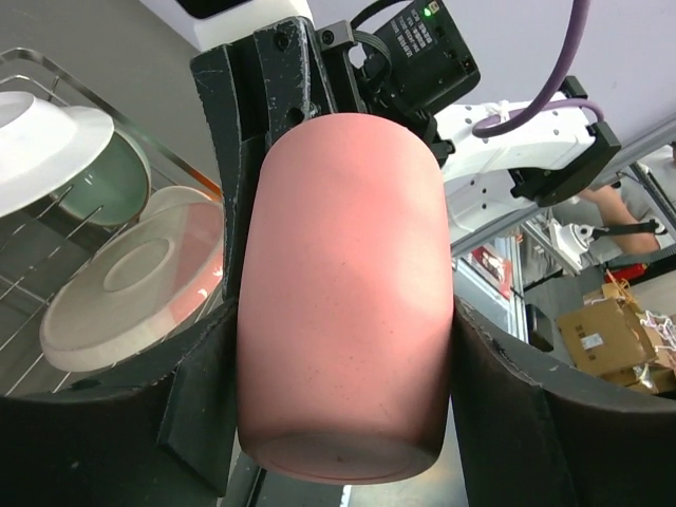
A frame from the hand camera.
From this vantage point, how far off is point <211, 483>?
a) 213mm b) 108mm c) 54mm d) 423mm
b
From this vantage point, how far off is point <240, 437>?
a) 106mm b) 213mm c) 428mm
a
From this vantage point, how far off is point <189, 425>?
a) 93mm b) 50mm
a
From this vantage point, how far off is point <315, 443>?
a) 97mm b) 49mm
a
From this vantage point, how far off is point <648, 298>?
a) 812mm b) 3598mm c) 1710mm
b
From this vantage point, how far off is point <259, 188>?
a) 133mm b) 346mm c) 214mm
a
Compute the norm of the vector from point <189, 425> to point <259, 188>.
a) 72mm b) 38mm
a
Estimate the distance from the camera to point <656, 200>.
a) 531mm b) 947mm
b
